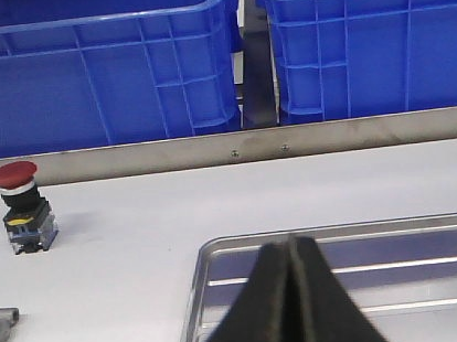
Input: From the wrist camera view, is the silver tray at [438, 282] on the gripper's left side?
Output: No.
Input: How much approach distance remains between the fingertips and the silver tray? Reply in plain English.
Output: 0.234 m more.
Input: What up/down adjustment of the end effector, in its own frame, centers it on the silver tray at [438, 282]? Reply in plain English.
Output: You'd move 0.168 m down.
